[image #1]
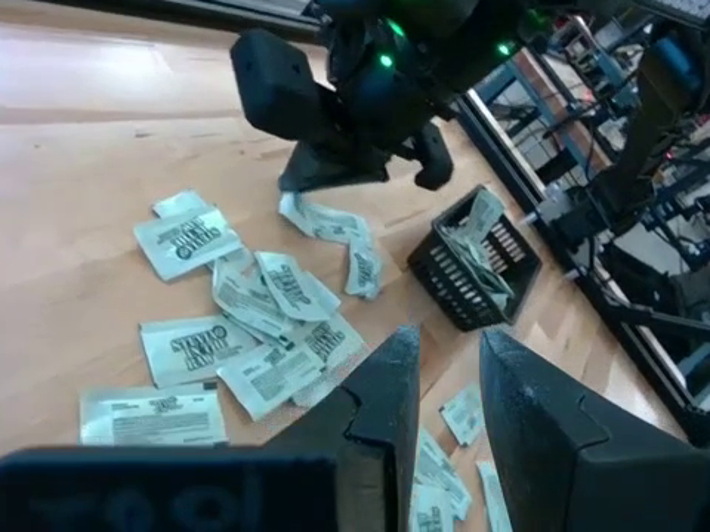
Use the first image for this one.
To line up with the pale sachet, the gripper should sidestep left.
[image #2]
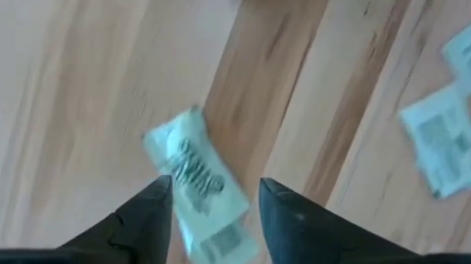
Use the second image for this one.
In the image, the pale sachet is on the right.
